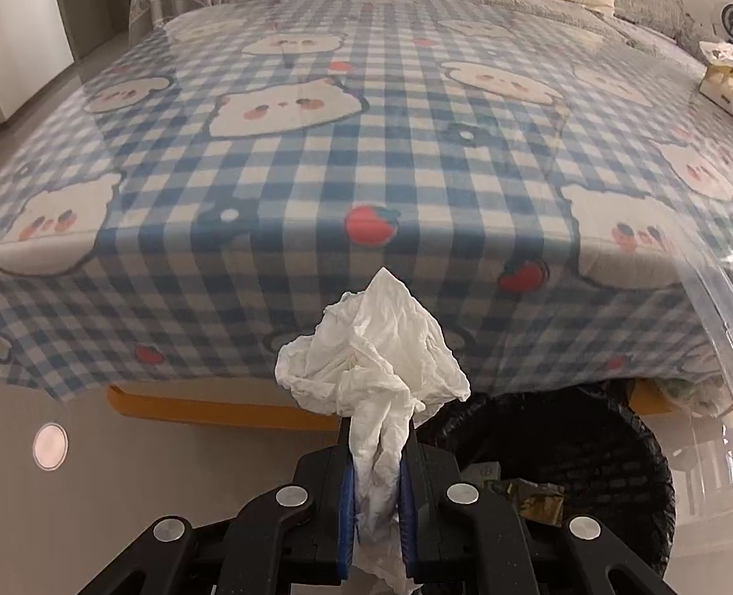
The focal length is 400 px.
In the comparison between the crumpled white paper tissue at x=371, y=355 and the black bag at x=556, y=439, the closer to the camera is the crumpled white paper tissue.
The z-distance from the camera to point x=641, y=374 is 29.2 cm.
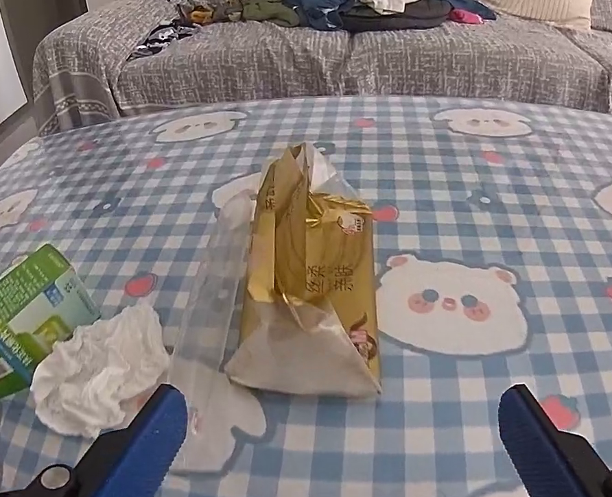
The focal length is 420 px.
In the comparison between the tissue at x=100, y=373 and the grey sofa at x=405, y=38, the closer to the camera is the tissue.
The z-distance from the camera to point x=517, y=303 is 24.2 cm.
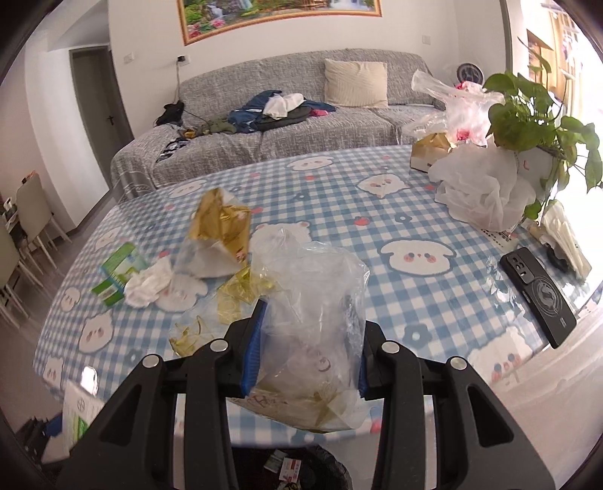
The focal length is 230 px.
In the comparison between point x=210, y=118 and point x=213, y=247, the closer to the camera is point x=213, y=247.
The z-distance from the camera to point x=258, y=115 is 112.3 cm.
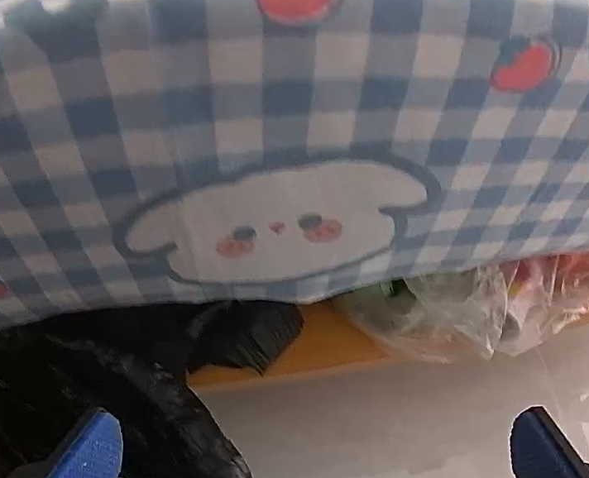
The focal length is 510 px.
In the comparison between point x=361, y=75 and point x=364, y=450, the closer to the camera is point x=361, y=75.
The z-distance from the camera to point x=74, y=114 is 14.0 cm.
